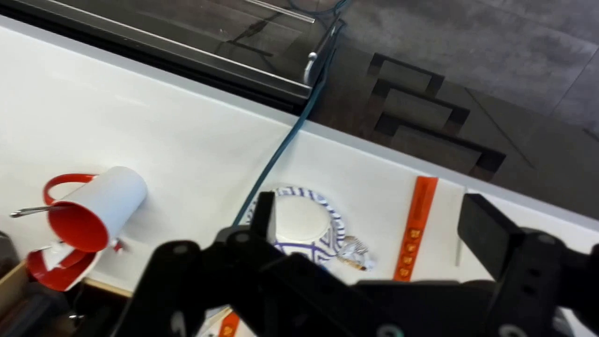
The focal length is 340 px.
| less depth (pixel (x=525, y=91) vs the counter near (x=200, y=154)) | the counter near (x=200, y=154) |
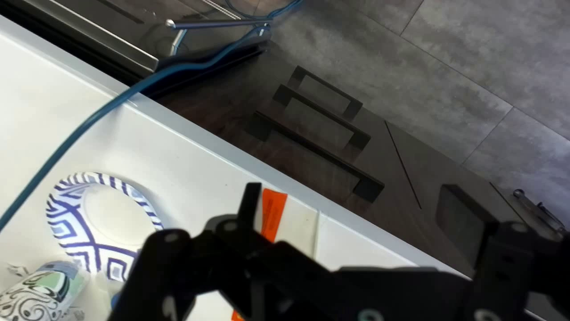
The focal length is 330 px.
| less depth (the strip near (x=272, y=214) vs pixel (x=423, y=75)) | the strip near (x=272, y=214) |
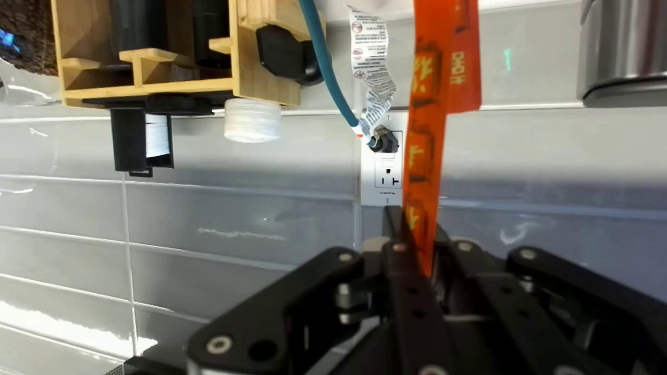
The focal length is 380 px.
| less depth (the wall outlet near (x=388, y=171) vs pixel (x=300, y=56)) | pixel (x=300, y=56) |
